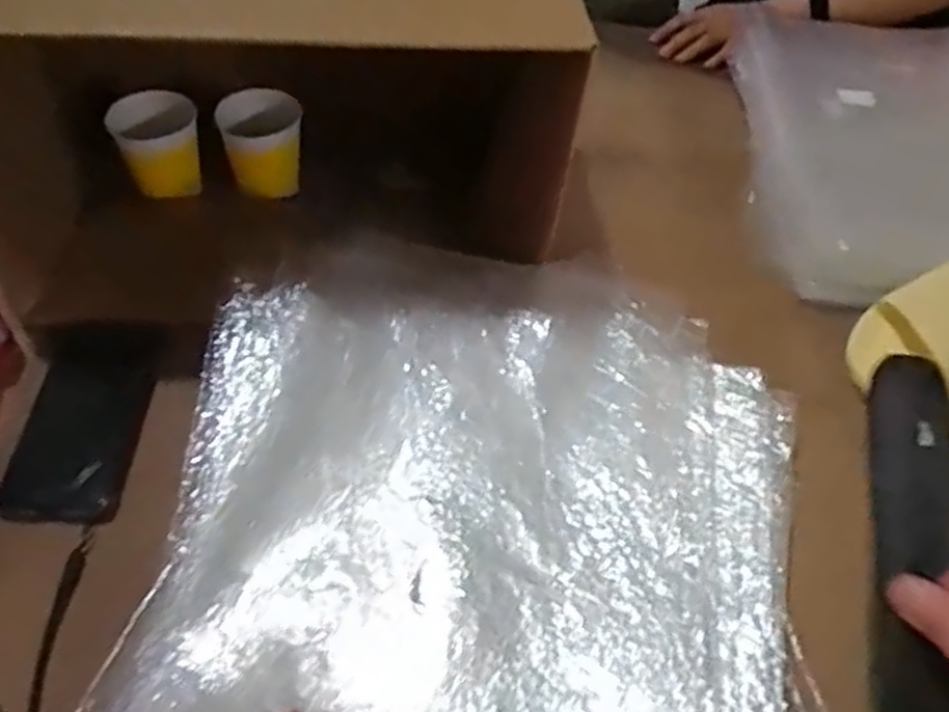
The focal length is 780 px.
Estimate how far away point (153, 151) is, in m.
0.62
